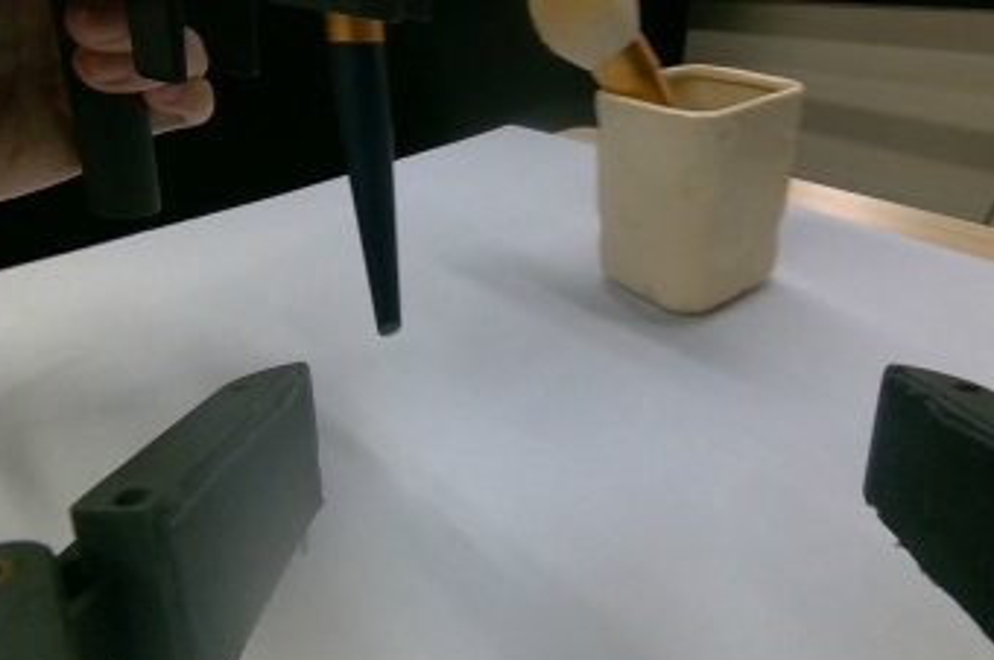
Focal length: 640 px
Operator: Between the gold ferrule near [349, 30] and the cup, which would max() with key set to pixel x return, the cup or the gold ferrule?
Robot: the cup
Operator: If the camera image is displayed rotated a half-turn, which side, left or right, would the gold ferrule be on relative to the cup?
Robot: right
